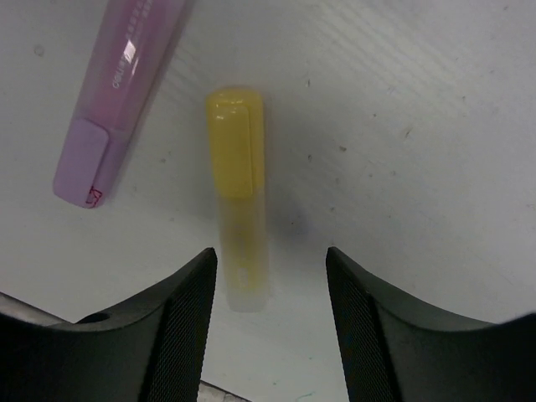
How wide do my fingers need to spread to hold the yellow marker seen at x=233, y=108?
approx. 20 mm

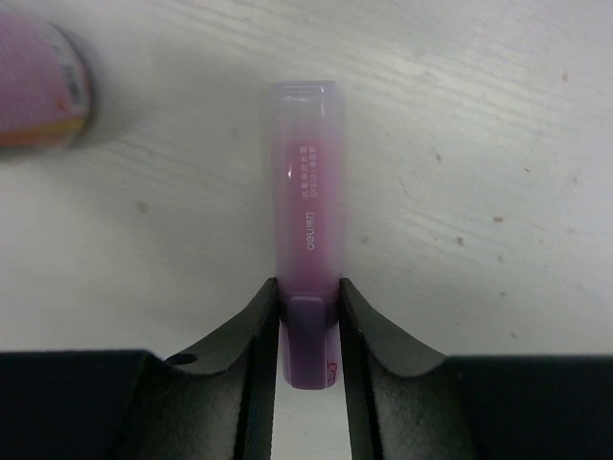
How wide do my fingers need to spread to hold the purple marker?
approx. 24 mm

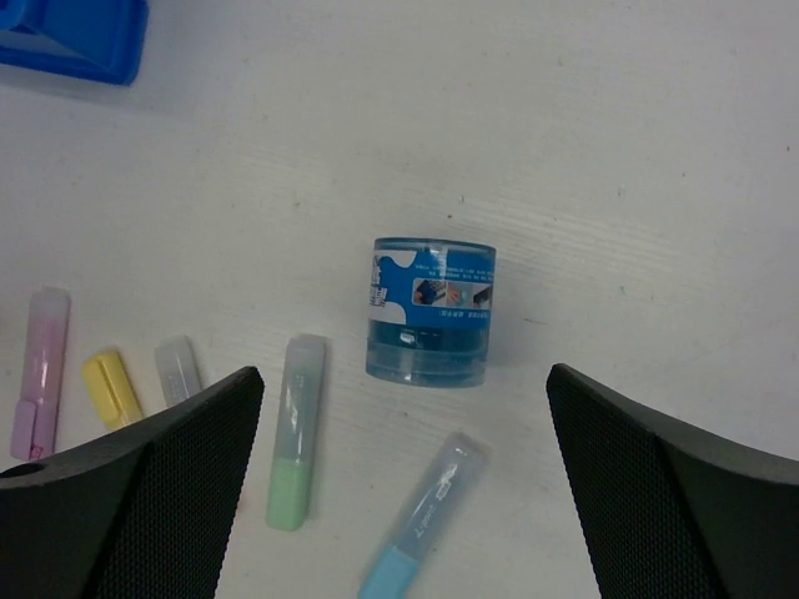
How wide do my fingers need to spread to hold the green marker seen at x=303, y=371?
approx. 24 mm

